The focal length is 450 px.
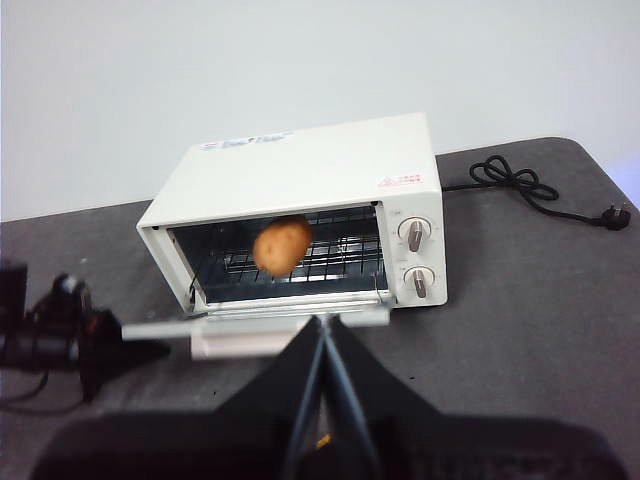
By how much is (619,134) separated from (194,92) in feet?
2.768

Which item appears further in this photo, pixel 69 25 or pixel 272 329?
pixel 69 25

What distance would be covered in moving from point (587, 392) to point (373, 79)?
0.614 metres

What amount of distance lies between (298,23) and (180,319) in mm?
533

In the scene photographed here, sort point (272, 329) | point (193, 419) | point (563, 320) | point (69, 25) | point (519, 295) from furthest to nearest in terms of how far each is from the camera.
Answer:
1. point (69, 25)
2. point (519, 295)
3. point (563, 320)
4. point (272, 329)
5. point (193, 419)

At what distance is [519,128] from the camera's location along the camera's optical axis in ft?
2.969

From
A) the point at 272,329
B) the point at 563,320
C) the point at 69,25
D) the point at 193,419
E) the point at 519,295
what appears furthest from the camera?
the point at 69,25

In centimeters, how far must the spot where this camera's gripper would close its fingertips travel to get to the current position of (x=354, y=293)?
45.9

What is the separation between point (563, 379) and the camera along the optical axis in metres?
0.502

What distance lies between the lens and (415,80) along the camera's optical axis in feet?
2.765

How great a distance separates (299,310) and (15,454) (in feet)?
1.278

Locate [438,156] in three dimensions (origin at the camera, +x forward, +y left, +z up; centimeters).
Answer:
(93.9, -23.0, 17.1)

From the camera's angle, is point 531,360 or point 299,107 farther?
point 299,107

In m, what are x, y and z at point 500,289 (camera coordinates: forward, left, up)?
(0.623, -0.238, -0.071)

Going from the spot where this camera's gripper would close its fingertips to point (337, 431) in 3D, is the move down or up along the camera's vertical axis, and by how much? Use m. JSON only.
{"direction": "down", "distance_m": 0.018}

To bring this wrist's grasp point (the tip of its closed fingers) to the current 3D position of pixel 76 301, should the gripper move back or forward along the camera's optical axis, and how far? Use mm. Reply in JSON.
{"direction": "forward", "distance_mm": 346}

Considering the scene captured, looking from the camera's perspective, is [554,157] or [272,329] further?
[554,157]

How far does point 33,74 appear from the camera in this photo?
0.837m

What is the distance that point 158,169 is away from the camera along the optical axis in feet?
3.164

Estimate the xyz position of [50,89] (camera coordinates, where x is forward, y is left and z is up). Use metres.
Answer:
(0.855, 0.524, 0.282)

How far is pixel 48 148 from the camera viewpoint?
0.932m

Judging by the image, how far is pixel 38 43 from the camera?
0.803 meters

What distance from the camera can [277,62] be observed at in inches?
32.41

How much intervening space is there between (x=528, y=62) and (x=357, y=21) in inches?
12.61

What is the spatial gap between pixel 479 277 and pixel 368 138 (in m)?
0.254

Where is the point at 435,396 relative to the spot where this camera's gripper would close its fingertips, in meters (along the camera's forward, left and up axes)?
(0.381, -0.122, -0.154)

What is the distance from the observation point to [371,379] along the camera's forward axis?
3.60 inches
